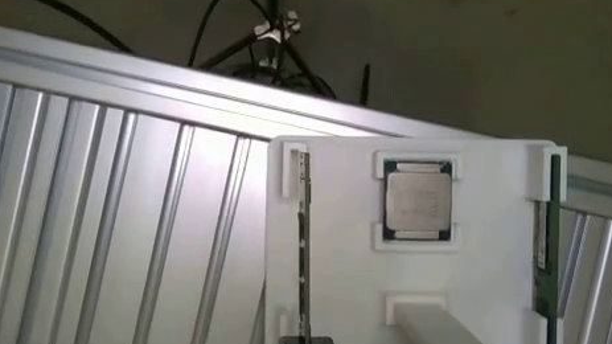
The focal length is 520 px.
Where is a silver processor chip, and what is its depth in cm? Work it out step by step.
Position in the image: (418, 191)
Opposite edges: (417, 162), (417, 240)
Apparent span = 240 - 162 = 78 px
Actual span ≈ 5.1 cm
Distance from the camera = focal length * actual span / apparent span = 520 * 5.1 / 78 = 34.0 cm
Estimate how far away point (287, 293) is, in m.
0.347
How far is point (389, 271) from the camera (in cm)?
35.1
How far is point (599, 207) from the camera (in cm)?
36.0
